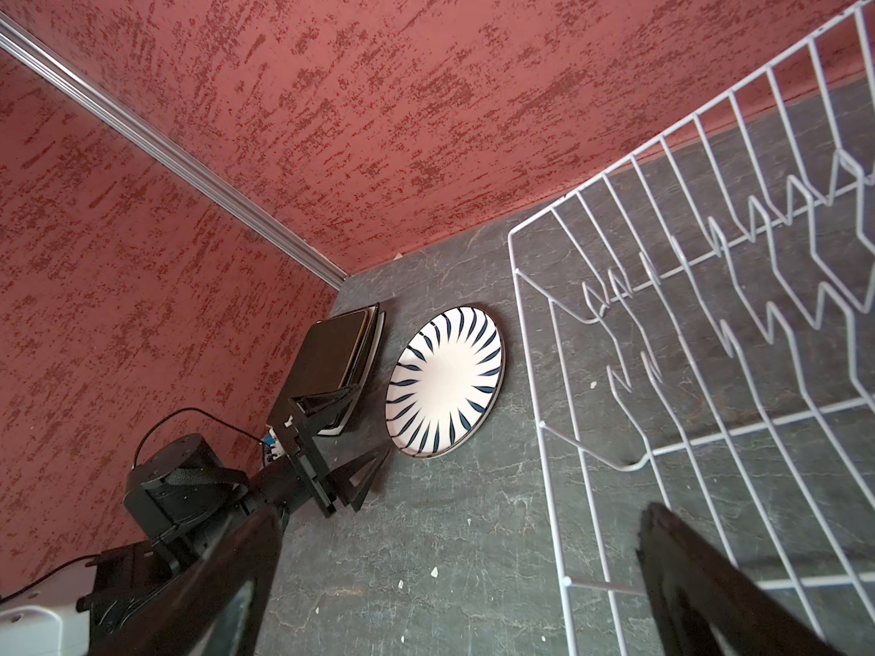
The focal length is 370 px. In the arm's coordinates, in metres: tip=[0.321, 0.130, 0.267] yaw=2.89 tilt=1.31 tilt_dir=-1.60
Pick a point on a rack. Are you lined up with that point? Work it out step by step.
Rack: pixel (783, 479)
Where the gripper would land if it went straight down: (698, 625)
Offset right in the image: about 0.082 m
Offset up in the image: about 0.067 m
Image right, in the arm's axes = (cos(yaw), sin(yaw)) = (cos(2.89), sin(2.89)) = (-0.969, 0.249)
Image up, in the arm's axes = (-sin(yaw), cos(yaw)) = (-0.249, -0.969)
Move = offset right * image right + offset up * image up = 0.082 * (-0.969, 0.249) + 0.067 * (-0.249, -0.969) = (-0.096, -0.045) m
Goal = tip + move = (0.321, 0.130) + (-0.096, -0.045) = (0.225, 0.085) m
Length of the move = sqrt((-0.096)^2 + (-0.045)^2) = 0.106 m
Lined up (within 0.02 m)? 0.106 >= 0.02, so no
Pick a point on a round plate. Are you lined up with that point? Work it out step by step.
Round plate: pixel (447, 374)
Where the gripper would land if it went straight down: (698, 625)
Offset right in the image: about -0.198 m
Offset up in the image: about 0.268 m
Image right, in the arm's axes = (cos(yaw), sin(yaw)) = (cos(2.89), sin(2.89)) = (-0.969, 0.249)
Image up, in the arm's axes = (-sin(yaw), cos(yaw)) = (-0.249, -0.969)
Move = offset right * image right + offset up * image up = -0.198 * (-0.969, 0.249) + 0.268 * (-0.249, -0.969) = (0.125, -0.309) m
Goal = tip + move = (0.321, 0.130) + (0.125, -0.309) = (0.446, -0.179) m
Length of the move = sqrt(0.125^2 + (-0.309)^2) = 0.333 m
Lined up (within 0.02 m)? 0.333 >= 0.02, so no
